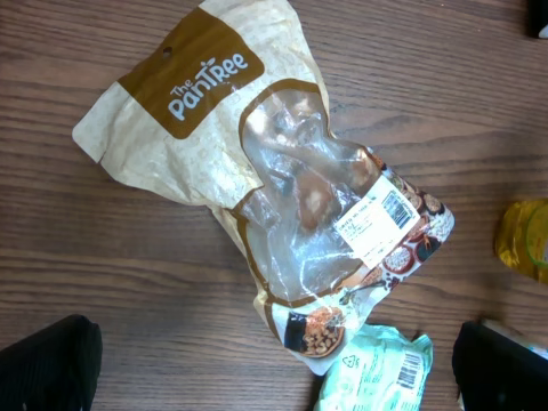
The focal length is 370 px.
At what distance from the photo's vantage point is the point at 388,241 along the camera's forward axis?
23.8 centimetres

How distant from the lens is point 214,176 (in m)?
0.203

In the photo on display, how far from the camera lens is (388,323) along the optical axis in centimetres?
28.2

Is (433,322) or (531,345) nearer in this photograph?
(531,345)

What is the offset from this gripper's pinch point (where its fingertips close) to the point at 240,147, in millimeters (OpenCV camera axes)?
(-18, -66, 116)

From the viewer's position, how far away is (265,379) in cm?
26.9

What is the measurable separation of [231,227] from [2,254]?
5.72 inches

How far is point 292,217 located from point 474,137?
0.537 feet

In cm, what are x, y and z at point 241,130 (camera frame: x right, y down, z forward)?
(-1.9, -4.3, 21.4)

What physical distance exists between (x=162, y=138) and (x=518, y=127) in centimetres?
26.9

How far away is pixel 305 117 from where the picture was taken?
9.18 inches

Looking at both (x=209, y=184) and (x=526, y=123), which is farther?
(x=526, y=123)

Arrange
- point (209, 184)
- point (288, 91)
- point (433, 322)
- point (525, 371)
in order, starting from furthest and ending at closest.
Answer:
point (433, 322) > point (288, 91) > point (209, 184) > point (525, 371)

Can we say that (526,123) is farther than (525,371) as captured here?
Yes

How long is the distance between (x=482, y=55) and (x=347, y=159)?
0.144 metres

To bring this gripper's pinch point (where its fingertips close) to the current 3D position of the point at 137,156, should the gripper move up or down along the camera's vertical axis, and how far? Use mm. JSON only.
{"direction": "up", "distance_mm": 61}

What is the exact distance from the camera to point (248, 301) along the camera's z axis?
0.262m

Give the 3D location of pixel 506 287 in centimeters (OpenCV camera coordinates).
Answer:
(18.8, 6.6, 29.7)

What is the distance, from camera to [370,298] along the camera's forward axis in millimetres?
238

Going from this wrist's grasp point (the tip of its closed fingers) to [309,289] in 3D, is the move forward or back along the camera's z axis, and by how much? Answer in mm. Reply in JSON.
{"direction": "forward", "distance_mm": 134}

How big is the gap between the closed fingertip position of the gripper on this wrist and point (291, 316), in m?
0.137

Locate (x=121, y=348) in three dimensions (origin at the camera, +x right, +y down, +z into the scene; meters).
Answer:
(-0.103, 0.097, 0.249)

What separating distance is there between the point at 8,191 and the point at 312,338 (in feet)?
0.691

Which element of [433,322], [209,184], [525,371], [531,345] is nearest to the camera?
[525,371]

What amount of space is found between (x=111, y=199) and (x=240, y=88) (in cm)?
11.2

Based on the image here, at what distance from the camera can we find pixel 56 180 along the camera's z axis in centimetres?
23.5

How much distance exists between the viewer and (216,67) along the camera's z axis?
0.205 m
